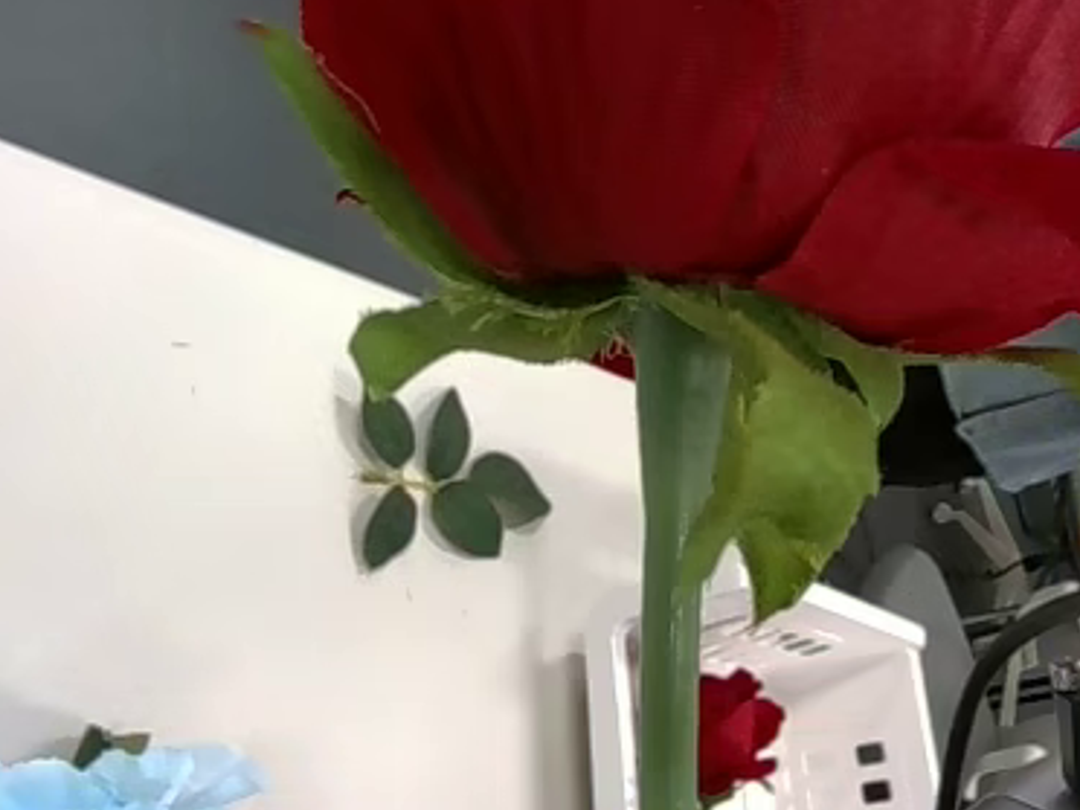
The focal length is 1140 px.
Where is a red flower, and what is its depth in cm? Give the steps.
Location: (733, 738)
Opposite edges: (741, 672), (741, 782)
Size in pixels = 782 - 672 = 110 px
Physical size ≈ 6.0 cm
Distance = focal length · physical size / size in pixels = 1140 · 6.0 / 110 = 62.2 cm
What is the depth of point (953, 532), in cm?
366.6
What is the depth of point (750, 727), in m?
0.646
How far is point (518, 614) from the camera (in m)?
0.634
